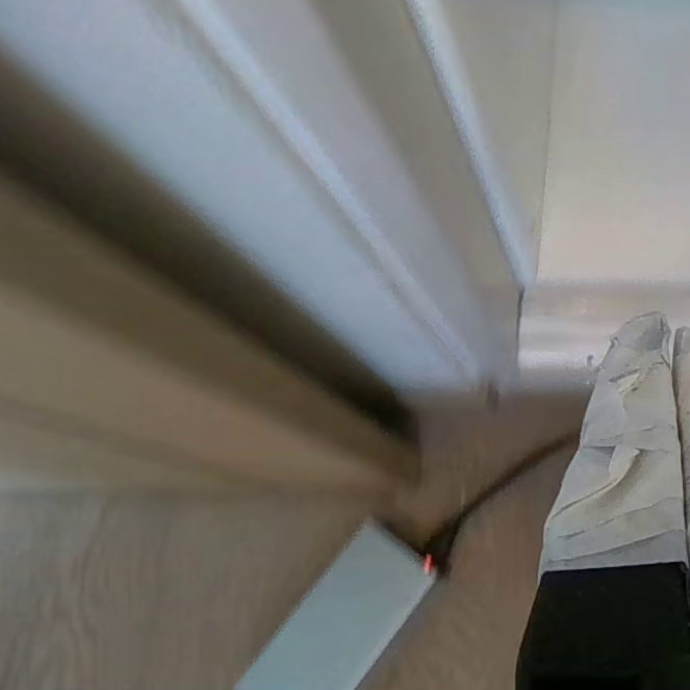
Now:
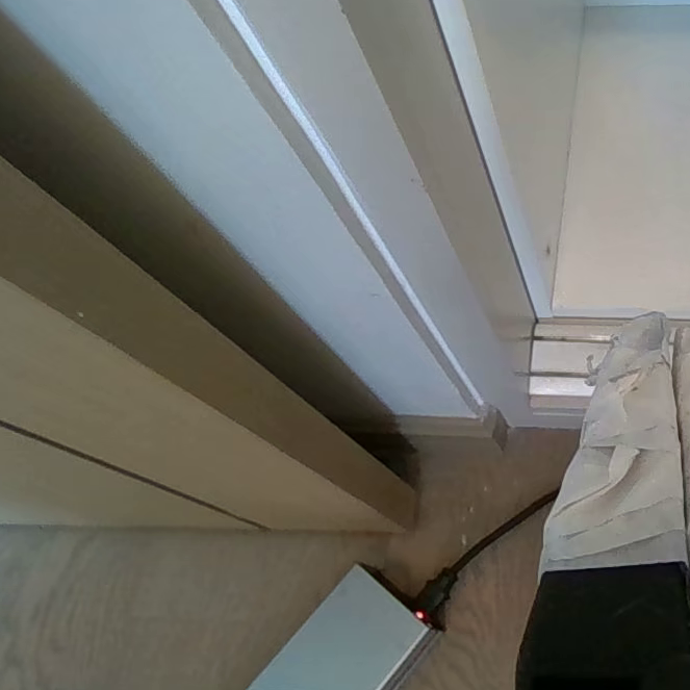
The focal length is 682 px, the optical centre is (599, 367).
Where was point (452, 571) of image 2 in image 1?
[454, 526]
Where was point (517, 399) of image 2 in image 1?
[507, 369]
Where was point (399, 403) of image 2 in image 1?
[398, 374]
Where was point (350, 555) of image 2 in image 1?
[360, 507]
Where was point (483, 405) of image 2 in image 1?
[475, 377]
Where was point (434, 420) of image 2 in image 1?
[429, 390]
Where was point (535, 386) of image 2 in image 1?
[524, 358]
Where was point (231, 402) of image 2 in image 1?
[262, 397]
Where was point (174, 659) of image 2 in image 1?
[206, 606]
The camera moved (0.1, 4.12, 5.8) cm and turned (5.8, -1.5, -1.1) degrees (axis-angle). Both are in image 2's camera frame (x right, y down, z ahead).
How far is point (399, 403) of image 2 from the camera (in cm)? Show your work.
In image 1: (398, 374)
Lens distortion: small
Corrected for the turn = (398, 374) rotated by (-5.8, 1.5, 1.1) degrees = (415, 439)
Shift in y = 439 - 403 = 36 px
Pixels from centre = 439 - 367 = 72 px
Depth = (focal length * move down - pixels from centre * move ahead) / shift = (682 * 4.12 - 72 * 5.8) / 36 = (2809.84 - 417.6) / 36 = 2392.24 / 36 = 66.5 cm
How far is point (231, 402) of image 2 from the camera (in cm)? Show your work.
In image 1: (262, 397)
Lens distortion: small
Corrected for the turn = (262, 397) rotated by (-5.8, 1.5, 1.1) degrees = (280, 460)
Shift in y = 460 - 402 = 58 px
Pixels from centre = 460 - 367 = 93 px
Depth = (focal length * move down - pixels from centre * move ahead) / shift = (682 * 4.12 - 93 * 5.8) / 58 = (2809.84 - 539.4) / 58 = 2270.44 / 58 = 39.1 cm
